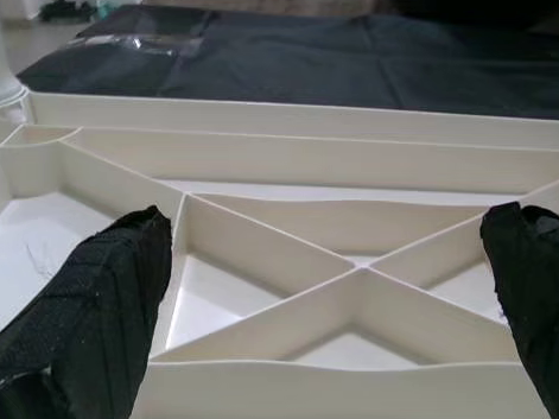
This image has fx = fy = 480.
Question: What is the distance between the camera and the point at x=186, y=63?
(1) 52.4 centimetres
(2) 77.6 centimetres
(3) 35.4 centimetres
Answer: (1) 52.4 centimetres

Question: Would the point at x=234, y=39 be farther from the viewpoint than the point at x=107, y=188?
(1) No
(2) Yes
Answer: (2) Yes

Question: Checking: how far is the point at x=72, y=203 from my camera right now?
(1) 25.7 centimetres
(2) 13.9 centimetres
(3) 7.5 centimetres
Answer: (1) 25.7 centimetres

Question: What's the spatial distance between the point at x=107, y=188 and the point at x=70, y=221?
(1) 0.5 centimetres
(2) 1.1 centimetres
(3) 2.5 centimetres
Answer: (3) 2.5 centimetres

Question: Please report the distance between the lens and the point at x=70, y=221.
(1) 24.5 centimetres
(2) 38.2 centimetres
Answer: (1) 24.5 centimetres

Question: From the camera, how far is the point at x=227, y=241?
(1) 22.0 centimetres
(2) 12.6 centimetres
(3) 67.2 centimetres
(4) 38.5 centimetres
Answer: (1) 22.0 centimetres

